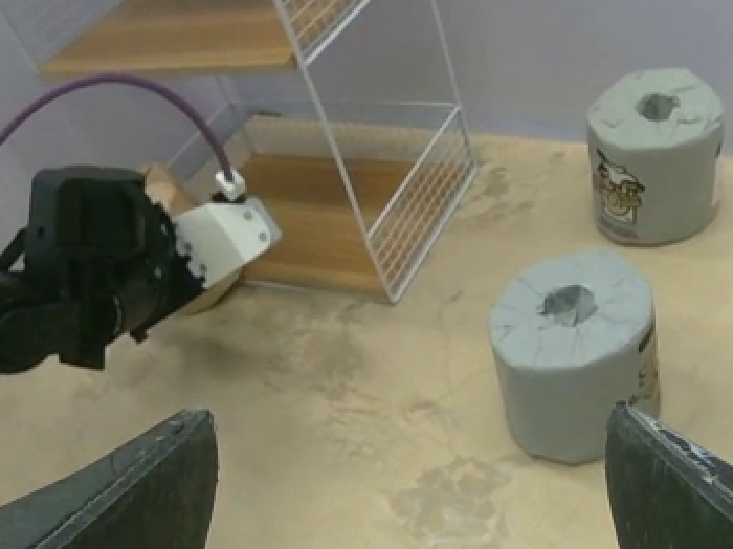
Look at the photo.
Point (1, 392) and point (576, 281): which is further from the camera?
Point (1, 392) sits farther back.
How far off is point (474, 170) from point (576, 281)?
Somewhere around 13.2 inches.
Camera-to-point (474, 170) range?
Close to 34.0 inches.
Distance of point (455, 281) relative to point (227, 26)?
~11.5 inches
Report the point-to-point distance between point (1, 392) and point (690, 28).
Just about 29.3 inches.
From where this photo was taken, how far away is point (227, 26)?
Close to 26.9 inches.
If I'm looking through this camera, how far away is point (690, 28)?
28.1 inches from the camera.
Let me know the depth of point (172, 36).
Roughly 27.8 inches from the viewpoint.
